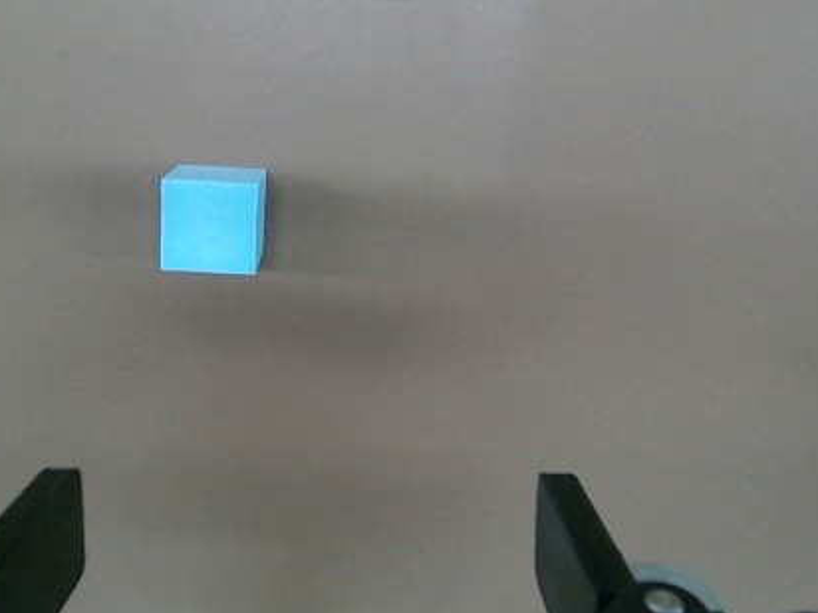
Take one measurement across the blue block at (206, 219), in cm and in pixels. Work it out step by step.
Physical size ≈ 6.5 cm
Edge pixels: (162, 218), (265, 222)
Size in the image = √((265 − 162)² + (222 − 218)²) = 103 px
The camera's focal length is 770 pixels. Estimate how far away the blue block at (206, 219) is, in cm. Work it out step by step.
Depth = focal length × physical size / size in the image = 770 × 6.5 / 103 = 48.6 cm
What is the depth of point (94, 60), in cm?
52.4
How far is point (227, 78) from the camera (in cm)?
52.9
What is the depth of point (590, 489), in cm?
60.5
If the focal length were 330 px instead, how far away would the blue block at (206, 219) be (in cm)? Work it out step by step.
Depth = focal length × physical size / size in the image = 330 × 6.5 / 103 = 20.8 cm
